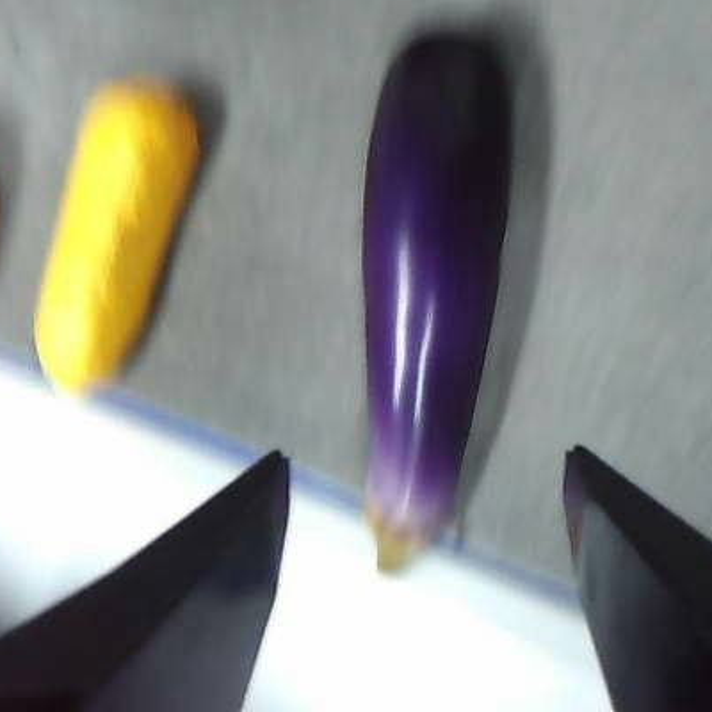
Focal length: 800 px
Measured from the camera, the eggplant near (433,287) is 256 mm away.
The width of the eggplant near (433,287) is 44 mm.
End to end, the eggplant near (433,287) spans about 183 mm.
